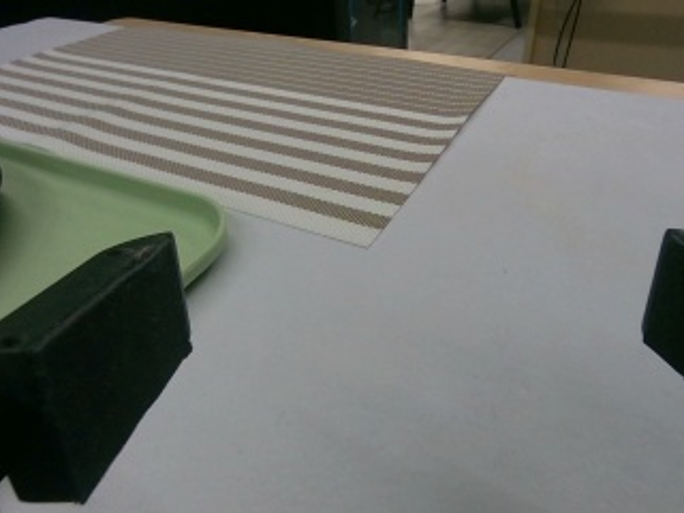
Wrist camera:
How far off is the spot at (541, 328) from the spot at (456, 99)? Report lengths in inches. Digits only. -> 8.7
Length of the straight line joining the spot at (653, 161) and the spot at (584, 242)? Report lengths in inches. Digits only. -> 3.7
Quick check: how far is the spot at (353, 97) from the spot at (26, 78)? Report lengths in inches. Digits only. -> 12.1
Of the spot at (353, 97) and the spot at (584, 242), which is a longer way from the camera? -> spot at (353, 97)
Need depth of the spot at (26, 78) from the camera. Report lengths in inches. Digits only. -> 17.4
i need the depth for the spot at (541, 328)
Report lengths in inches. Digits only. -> 6.7
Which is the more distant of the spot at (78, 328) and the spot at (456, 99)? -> spot at (456, 99)
